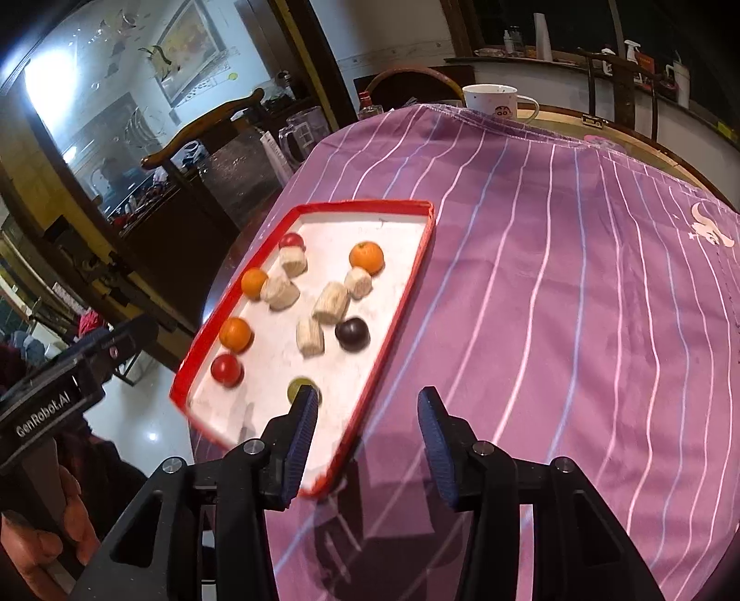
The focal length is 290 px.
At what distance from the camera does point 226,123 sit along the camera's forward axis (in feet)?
1.90

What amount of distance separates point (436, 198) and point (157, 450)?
5.735 feet

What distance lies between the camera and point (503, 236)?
25.9cm

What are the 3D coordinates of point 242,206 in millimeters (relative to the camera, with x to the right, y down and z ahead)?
(-337, -308, 685)

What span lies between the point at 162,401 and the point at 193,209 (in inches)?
45.21

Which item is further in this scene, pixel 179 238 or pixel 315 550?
pixel 179 238

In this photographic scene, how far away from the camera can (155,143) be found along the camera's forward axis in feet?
8.26

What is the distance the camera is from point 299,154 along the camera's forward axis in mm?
535

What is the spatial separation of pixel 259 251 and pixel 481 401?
299mm

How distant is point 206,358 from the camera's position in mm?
282

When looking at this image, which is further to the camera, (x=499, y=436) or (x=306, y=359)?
(x=306, y=359)

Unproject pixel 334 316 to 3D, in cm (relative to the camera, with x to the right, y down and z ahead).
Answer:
(-2.8, -0.2, 24.9)

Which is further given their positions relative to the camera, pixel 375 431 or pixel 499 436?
pixel 375 431

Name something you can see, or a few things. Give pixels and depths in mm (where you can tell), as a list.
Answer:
- dark plum [352,334]: 228 mm
- white mug [497,103]: 332 mm
- green grape [296,385]
- red-rimmed white tray [407,287]: 227 mm

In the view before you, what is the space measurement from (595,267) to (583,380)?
0.400 feet

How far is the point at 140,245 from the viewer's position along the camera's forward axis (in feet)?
2.77

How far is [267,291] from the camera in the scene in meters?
0.28

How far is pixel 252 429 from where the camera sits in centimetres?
22.2
